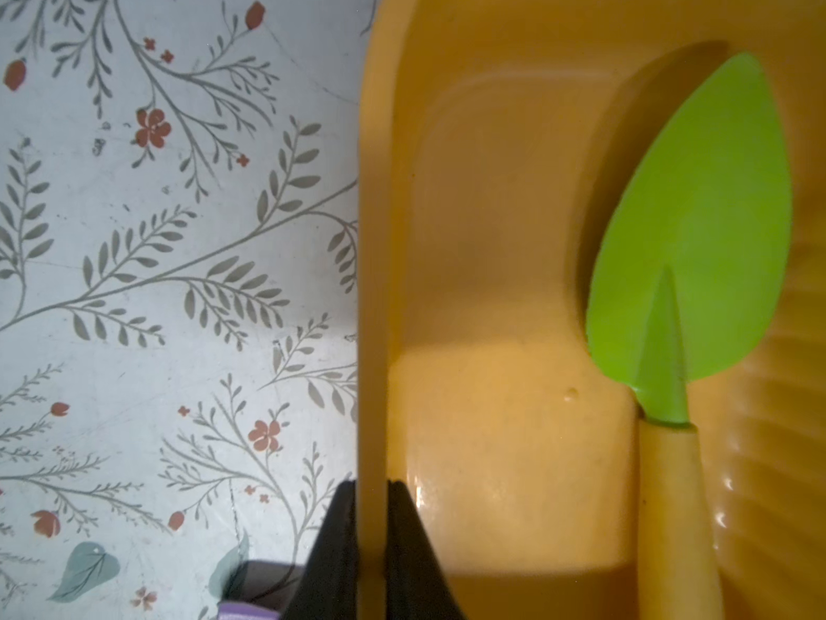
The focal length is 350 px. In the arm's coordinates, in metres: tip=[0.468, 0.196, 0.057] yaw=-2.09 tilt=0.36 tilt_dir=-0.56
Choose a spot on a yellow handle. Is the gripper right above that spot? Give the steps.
Yellow handle: pixel (676, 557)
Going straight down, the gripper lands at: (377, 499)
Error right in the picture ≈ 0.112 m
Error up in the picture ≈ -0.041 m
Picture right, in the arm's axes = (cos(yaw), sin(yaw)) = (cos(-2.09), sin(-2.09)) = (-0.496, -0.868)
Picture up, in the arm's axes = (-sin(yaw), cos(yaw)) = (0.868, -0.496)
Move = error right · picture right + error up · picture up = 0.112 · (-0.496, -0.868) + (-0.041) · (0.868, -0.496) = (-0.091, -0.077) m
New position = tip + move = (0.468, 0.196) + (-0.091, -0.077) = (0.377, 0.119) m
Length of the move = √((-0.091)² + (-0.077)²) = 0.119 m
Lined up (within 0.02 m)? 0.119 ≥ 0.02, so no
